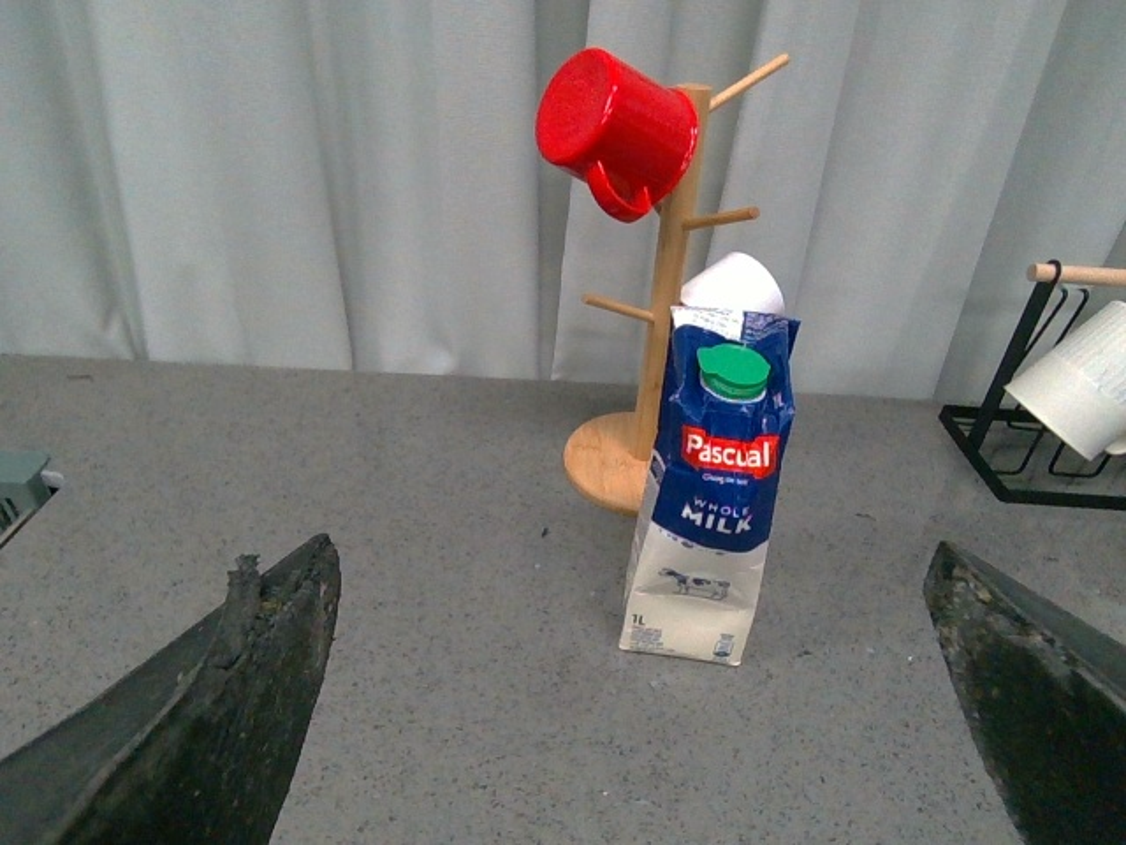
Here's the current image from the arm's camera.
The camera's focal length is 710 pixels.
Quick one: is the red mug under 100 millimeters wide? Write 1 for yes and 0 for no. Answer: 1
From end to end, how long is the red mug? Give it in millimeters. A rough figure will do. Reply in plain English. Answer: I'd put the red mug at 92 millimeters.
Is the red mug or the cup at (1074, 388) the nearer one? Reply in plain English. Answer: Pretty sure it's the red mug.
